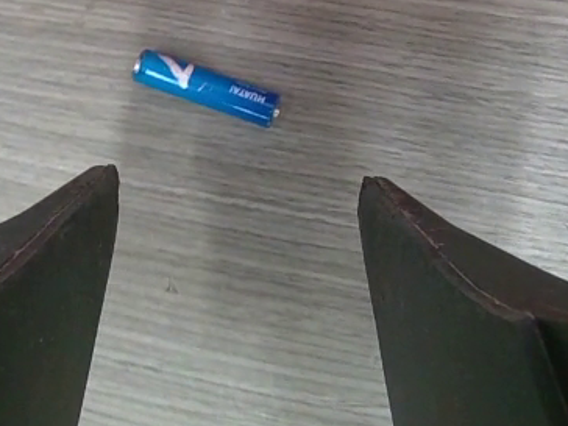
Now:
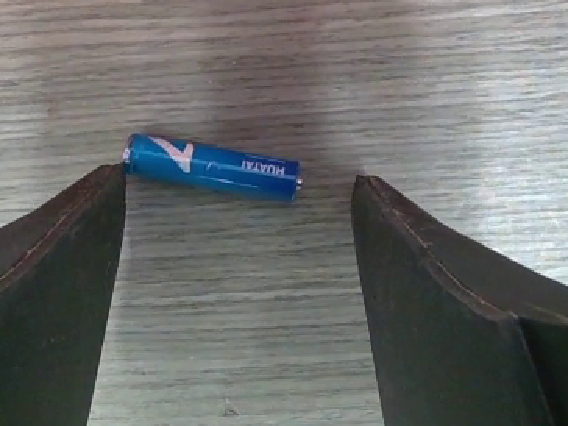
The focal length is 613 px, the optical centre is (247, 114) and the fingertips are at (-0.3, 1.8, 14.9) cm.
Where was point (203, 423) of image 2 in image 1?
[148, 292]
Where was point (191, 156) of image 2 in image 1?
[189, 75]
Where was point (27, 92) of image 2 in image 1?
out of view
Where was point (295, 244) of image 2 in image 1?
[259, 163]
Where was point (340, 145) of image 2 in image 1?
[318, 90]
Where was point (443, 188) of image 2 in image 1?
[396, 147]
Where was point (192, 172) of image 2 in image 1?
[188, 88]
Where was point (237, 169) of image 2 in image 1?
[226, 92]
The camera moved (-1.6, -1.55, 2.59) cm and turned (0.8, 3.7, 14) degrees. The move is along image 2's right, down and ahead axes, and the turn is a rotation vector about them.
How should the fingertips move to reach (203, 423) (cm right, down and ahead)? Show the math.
In image 1: (148, 292)
Lens distortion: small
Corrected for the turn = (148, 292) rotated by (-0.8, -3.7, -14) degrees = (155, 327)
Shift in y = 327 - 423 = -96 px
Pixels from centre = 327 - 114 = 213 px
Depth = (focal length * move down - pixels from centre * move ahead) / shift = (613 * (-1.55) - 213 * 2.59) / (-96) = (-950.15 - 551.67) / (-96) = -1501.82 / (-96) = 15.6 cm
Right of the camera = (x - centre x) * depth / focal length = (203 - 247) * 15.6 / 613 = -1.1 cm
Down from the camera = (y - centre y) * depth / focal length = (423 - 114) * 15.6 / 613 = 7.9 cm
From the fingertips = (right, down, depth) - fingertips = (-1.1, 7.9, 15.6) - (-0.3, 1.8, 14.9) = (-0.8, 6.1, 0.7) cm
Between the fingers? no
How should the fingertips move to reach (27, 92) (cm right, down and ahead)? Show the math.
In image 1: out of view, so can't triangulate
Estimated depth: about 15.7 cm
Right of the camera = (x - centre x) * depth / focal length = (27 - 247) * 15.7 / 613 = -5.6 cm
Down from the camera = (y - centre y) * depth / focal length = (92 - 114) * 15.7 / 613 = -0.6 cm
From the fingertips = (right, down, depth) - fingertips = (-5.6, -0.6, 15.7) - (-0.3, 1.8, 14.9) = (-5.3, -2.4, 0.8) cm
Between the fingers? no
